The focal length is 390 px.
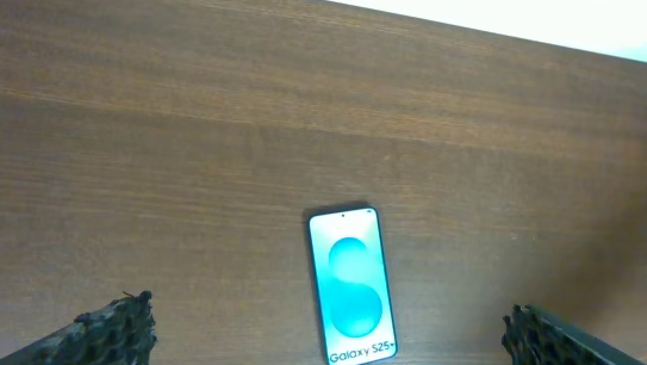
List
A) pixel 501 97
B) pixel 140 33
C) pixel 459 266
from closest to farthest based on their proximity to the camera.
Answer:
pixel 140 33 → pixel 459 266 → pixel 501 97

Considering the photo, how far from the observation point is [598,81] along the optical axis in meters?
0.50

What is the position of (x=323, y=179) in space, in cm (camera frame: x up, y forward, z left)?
(0.3, 41.0, 0.0)

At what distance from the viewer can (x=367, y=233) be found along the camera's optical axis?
401 millimetres

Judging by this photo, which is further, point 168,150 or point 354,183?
point 354,183

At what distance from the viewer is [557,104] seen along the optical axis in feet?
1.59

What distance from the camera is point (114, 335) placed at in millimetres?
88

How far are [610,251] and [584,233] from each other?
46 millimetres

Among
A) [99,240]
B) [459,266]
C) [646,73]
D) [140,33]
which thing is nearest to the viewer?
[99,240]

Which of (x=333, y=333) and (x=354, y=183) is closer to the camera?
(x=333, y=333)

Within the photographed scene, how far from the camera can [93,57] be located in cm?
37.6

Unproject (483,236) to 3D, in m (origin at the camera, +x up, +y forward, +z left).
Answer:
(-0.063, 0.443, -0.186)

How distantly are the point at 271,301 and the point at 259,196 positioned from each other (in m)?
0.10

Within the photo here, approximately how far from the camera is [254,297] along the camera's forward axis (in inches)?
15.06

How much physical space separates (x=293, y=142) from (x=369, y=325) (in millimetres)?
204

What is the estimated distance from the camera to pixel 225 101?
39.8 centimetres

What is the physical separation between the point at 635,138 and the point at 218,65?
54.7cm

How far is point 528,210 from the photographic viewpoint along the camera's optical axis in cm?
45.9

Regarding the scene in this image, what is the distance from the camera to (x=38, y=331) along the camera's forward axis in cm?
34.2

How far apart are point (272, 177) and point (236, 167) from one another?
3.7cm

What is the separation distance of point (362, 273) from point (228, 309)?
0.14 metres

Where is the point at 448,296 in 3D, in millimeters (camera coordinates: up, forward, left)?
(-127, 425, -140)

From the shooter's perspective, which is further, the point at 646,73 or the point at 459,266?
the point at 646,73
